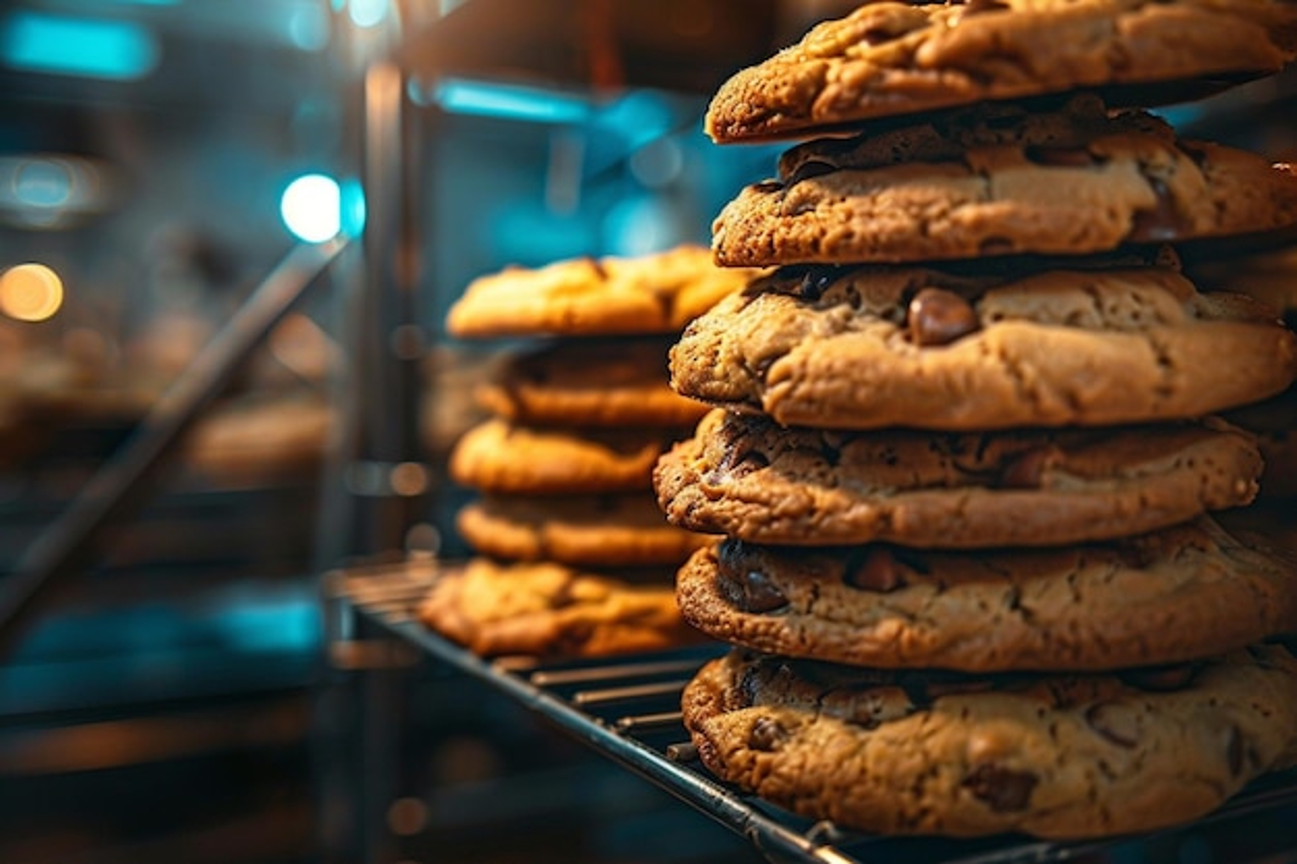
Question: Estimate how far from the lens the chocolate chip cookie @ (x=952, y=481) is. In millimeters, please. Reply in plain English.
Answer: Relative to the camera, the chocolate chip cookie @ (x=952, y=481) sits at a depth of 315 mm.

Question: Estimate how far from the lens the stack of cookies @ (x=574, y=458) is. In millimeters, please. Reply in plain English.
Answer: Relative to the camera, the stack of cookies @ (x=574, y=458) sits at a depth of 443 mm.

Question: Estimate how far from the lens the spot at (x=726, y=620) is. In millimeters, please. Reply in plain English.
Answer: Relative to the camera, the spot at (x=726, y=620) sits at a depth of 334 mm.

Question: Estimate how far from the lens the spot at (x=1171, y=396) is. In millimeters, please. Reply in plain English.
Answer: Relative to the camera, the spot at (x=1171, y=396) sits at a depth of 309 mm.

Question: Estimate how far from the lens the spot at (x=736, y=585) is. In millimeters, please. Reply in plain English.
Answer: Relative to the camera, the spot at (x=736, y=585) sits at a depth of 339 mm.

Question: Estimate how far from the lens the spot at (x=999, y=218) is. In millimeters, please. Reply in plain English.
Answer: Relative to the camera, the spot at (x=999, y=218) sits at a depth of 307 mm.

